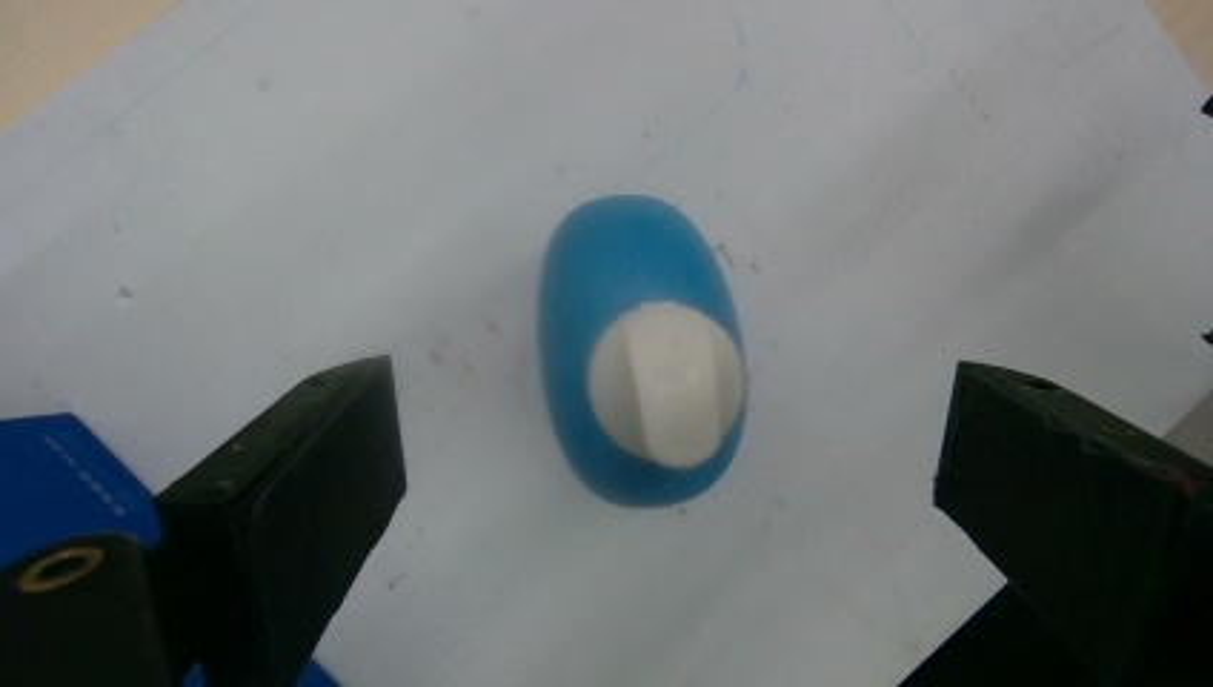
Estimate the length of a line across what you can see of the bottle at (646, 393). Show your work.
Real size: about 8.0 cm
Edges: (620, 198), (661, 505)
Size in the image = sqrt((661 - 620)^2 + (505 - 198)^2) = 310 px
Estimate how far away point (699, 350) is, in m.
0.12
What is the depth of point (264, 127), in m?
0.30
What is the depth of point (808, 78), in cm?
32.6
